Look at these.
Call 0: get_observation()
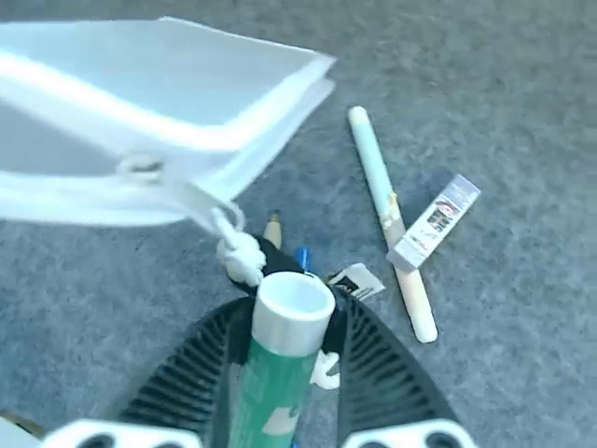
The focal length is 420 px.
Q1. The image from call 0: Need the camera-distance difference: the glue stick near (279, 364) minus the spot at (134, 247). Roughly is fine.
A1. -15 cm

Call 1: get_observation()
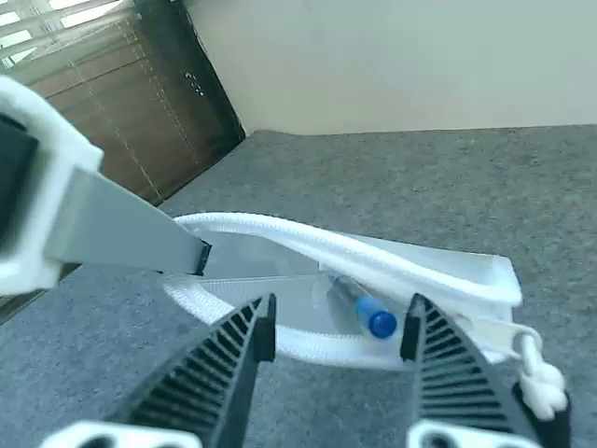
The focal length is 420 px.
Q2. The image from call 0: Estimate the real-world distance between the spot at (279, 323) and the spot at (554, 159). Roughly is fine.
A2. 20 cm

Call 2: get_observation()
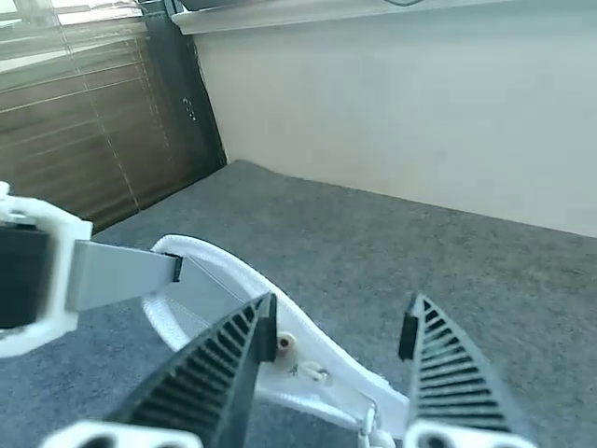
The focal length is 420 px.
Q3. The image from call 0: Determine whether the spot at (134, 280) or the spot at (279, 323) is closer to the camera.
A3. The spot at (279, 323)

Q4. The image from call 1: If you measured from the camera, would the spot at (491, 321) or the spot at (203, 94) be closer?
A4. The spot at (491, 321)

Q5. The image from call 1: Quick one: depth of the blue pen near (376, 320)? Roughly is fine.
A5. 13 cm

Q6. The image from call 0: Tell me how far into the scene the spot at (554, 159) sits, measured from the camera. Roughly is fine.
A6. 24 cm

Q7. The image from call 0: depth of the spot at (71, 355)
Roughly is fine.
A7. 25 cm

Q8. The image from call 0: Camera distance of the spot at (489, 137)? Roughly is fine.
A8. 25 cm

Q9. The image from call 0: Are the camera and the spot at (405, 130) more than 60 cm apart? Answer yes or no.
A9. No

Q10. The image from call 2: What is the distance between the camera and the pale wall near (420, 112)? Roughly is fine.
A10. 52 cm

